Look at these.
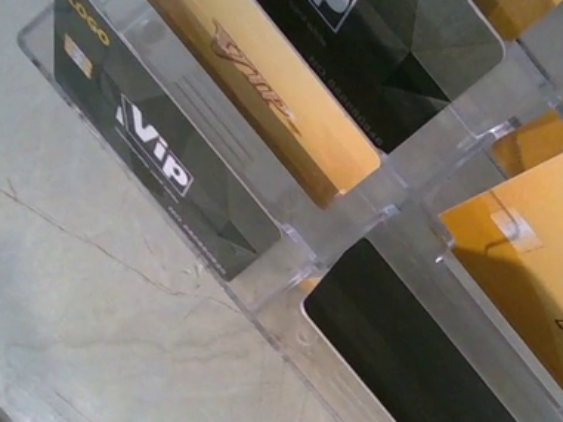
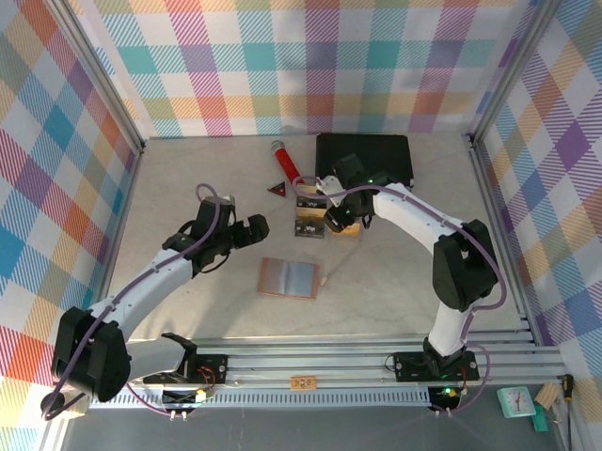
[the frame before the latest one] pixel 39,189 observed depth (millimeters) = 196
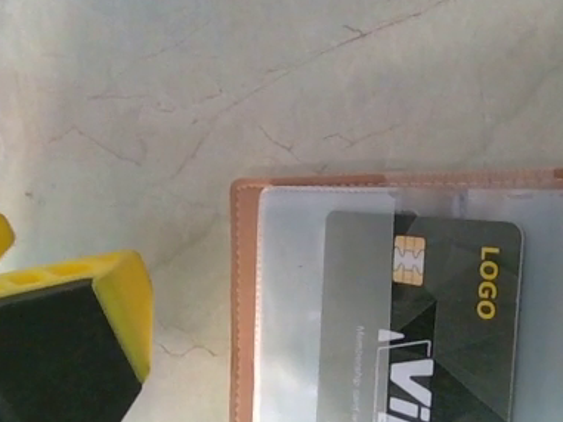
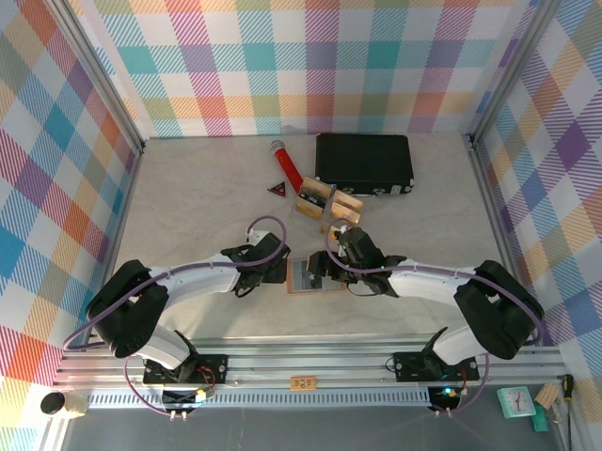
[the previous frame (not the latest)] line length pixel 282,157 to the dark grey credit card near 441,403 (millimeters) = 86
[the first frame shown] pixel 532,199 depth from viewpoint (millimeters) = 109
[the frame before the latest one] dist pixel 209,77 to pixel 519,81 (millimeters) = 113
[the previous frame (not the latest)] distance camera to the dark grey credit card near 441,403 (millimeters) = 136
